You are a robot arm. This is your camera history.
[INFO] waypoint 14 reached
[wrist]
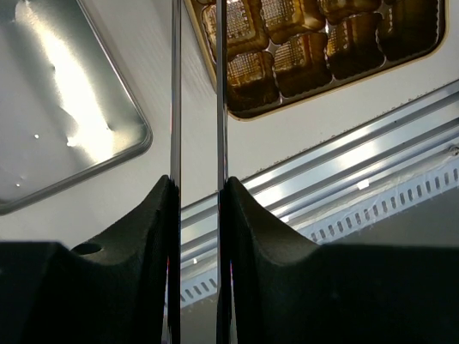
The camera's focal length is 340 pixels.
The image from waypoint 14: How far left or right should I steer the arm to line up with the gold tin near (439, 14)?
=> right by 17.9 centimeters
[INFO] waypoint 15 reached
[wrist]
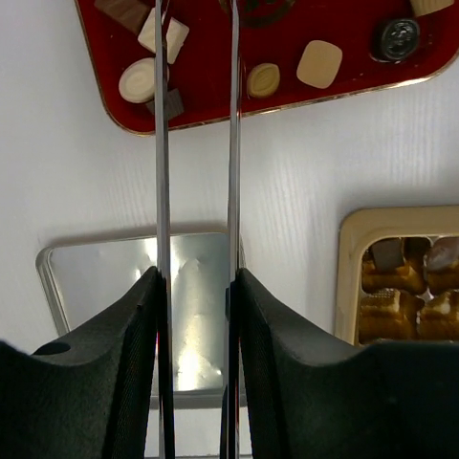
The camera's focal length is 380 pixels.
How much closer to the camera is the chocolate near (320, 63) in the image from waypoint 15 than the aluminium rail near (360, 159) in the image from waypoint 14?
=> 11.6 centimeters
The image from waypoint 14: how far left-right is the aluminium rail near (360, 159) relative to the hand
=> right by 17.0 centimeters
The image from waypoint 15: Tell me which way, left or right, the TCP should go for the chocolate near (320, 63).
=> right
